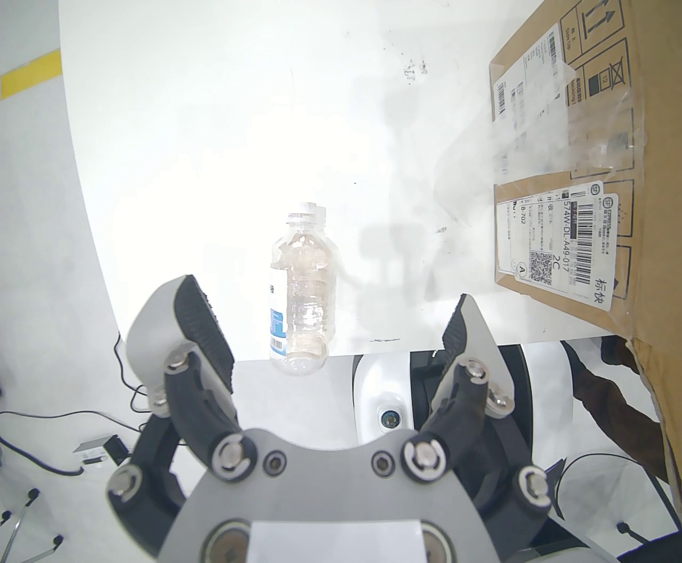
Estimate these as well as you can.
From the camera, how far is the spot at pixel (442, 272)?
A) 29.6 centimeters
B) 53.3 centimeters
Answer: A
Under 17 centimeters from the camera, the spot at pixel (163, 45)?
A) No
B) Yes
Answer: A
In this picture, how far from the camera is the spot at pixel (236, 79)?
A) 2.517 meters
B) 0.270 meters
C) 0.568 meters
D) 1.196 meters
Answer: B
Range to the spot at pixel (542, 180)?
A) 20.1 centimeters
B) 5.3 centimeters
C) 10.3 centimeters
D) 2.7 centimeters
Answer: A
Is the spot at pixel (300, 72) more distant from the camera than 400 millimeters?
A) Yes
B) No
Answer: B
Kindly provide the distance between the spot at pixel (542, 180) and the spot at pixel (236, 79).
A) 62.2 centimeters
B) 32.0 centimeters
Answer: B
